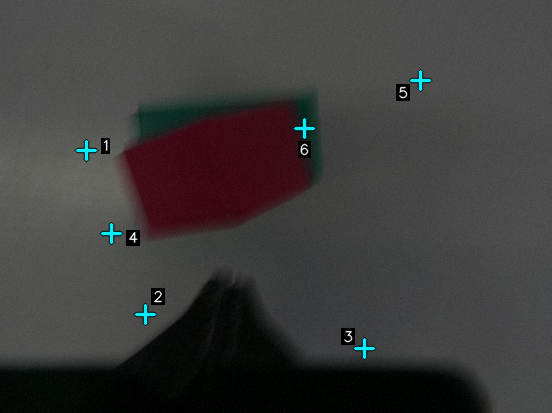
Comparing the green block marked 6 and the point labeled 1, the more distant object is the point labeled 1.
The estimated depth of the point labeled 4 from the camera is 22.2 centimeters.
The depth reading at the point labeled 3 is 25.2 centimeters.
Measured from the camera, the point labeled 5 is 24.4 centimeters away.
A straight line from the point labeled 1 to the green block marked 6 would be 11.4 centimeters long.
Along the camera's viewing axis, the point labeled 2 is 22.8 centimeters out.
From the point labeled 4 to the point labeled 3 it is 14.7 centimeters.
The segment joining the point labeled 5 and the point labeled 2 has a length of 18.3 centimeters.
